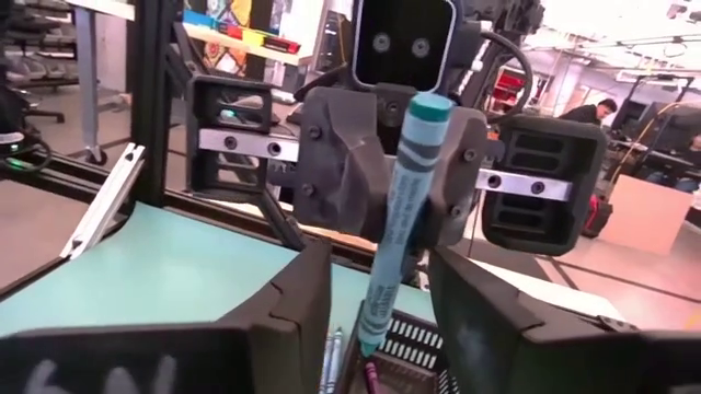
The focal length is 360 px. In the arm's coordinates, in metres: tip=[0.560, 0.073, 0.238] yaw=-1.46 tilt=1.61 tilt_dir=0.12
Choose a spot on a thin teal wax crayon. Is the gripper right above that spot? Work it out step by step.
Thin teal wax crayon: at (397, 236)
Where the gripper would land: (391, 259)
Gap right in the image ≈ 0.001 m
Gap up in the image ≈ 0.010 m
Image right, in the arm's axes = (cos(yaw), sin(yaw)) = (cos(-1.46), sin(-1.46)) = (0.111, -0.994)
Image up, in the arm's axes = (-sin(yaw), cos(yaw)) = (0.994, 0.111)
Move = gap right * image right + gap up * image up = 0.001 * (0.111, -0.994) + 0.010 * (0.994, 0.111) = (0.010, 0.000) m
Target = tip + move = (0.560, 0.073) + (0.010, 0.000) = (0.570, 0.073) m
Distance to move = sqrt(0.010^2 + 0.000^2) = 0.010 m
Lined up (within 0.02 m)? 0.010 < 0.02, so yes
